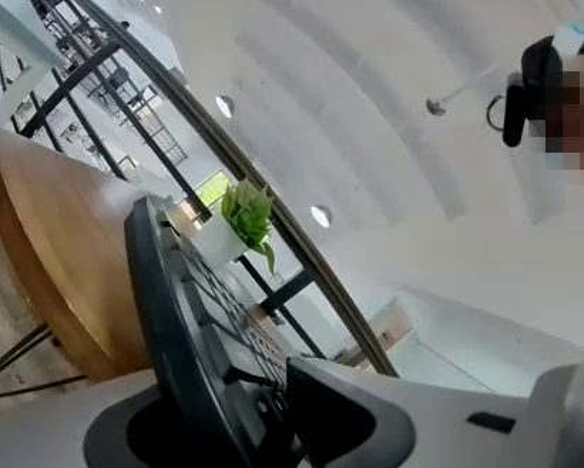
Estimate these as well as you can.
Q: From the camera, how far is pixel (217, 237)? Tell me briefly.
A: Looking through the camera, pixel (217, 237) is about 38.2 cm away.
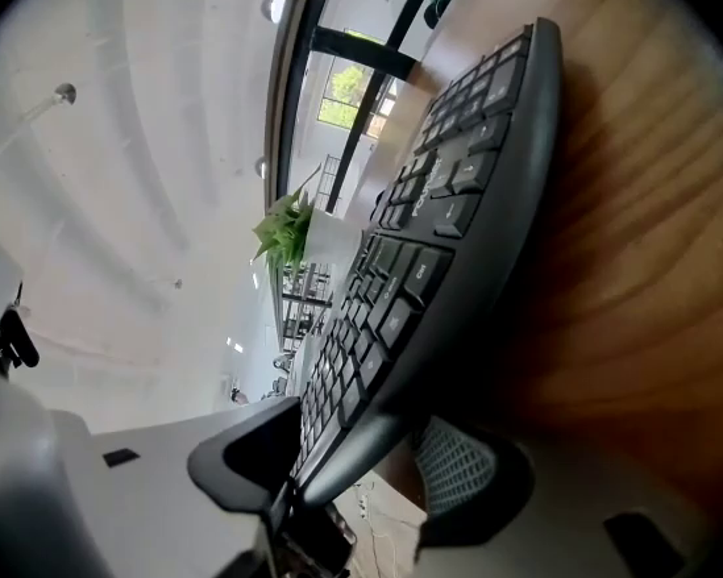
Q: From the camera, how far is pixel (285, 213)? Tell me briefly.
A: Looking through the camera, pixel (285, 213) is about 30.9 cm away.
